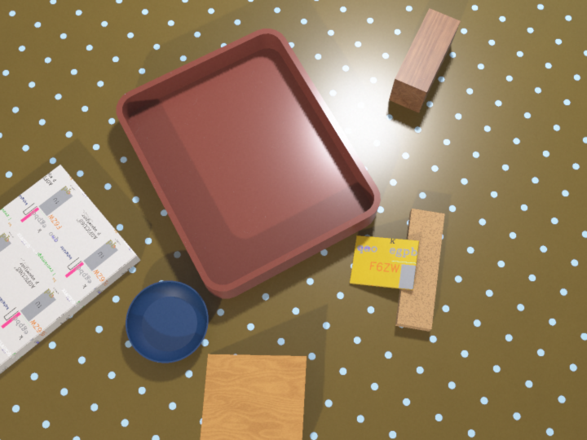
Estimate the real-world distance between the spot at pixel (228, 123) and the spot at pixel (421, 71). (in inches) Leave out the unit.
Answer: 9.6
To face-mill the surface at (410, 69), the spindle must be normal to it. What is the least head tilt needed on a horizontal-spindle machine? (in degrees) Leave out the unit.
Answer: 90
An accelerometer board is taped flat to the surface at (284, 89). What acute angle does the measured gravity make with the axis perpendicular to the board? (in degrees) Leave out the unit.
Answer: 0
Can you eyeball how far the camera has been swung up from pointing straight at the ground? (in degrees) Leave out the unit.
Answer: 17
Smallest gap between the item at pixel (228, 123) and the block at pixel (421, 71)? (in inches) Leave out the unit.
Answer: 3.3
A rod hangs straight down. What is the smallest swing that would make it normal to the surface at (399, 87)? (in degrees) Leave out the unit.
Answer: 90
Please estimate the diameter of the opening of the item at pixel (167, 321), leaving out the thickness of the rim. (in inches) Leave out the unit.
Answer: 3.6
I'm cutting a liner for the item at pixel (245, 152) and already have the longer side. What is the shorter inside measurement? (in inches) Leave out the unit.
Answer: 8.4
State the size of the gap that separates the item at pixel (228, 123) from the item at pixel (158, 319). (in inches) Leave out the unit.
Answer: 0.5
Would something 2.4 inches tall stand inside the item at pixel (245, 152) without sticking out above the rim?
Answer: no
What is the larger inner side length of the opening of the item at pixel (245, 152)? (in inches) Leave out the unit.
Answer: 10.4
